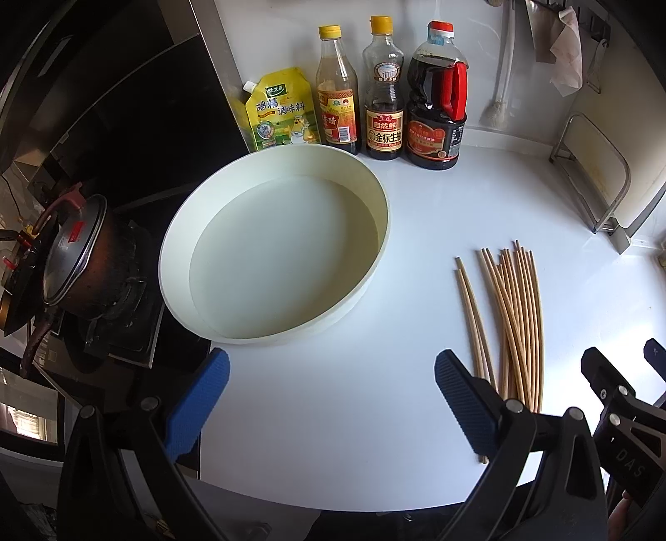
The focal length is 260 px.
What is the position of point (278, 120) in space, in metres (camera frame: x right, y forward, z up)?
(-0.099, 0.396, 0.291)

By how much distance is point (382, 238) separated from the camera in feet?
0.84

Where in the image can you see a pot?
(83, 258)

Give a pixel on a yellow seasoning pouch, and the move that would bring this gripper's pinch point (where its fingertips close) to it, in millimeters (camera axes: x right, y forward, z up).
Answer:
(281, 112), offset (-93, 259, 338)

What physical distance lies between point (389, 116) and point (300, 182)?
0.584 ft

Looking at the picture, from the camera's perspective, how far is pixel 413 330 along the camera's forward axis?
272mm

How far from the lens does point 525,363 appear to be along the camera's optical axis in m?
0.22

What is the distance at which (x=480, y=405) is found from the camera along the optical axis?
6.6 centimetres

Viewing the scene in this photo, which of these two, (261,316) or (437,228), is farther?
(437,228)

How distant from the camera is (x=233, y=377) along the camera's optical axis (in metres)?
0.27

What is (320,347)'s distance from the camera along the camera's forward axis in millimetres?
275

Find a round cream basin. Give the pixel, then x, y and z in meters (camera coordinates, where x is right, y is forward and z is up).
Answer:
(275, 246), at (-0.073, 0.322, 0.042)

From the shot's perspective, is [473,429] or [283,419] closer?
[473,429]

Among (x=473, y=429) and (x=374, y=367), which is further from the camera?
(x=374, y=367)

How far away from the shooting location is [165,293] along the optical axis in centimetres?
24.3

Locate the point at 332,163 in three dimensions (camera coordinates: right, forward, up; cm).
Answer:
(0.0, 33.7, 16.3)

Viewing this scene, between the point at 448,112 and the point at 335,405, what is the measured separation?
424 millimetres

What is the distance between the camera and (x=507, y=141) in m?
0.39

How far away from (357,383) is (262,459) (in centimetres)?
13.8

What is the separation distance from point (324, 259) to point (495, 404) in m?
0.26
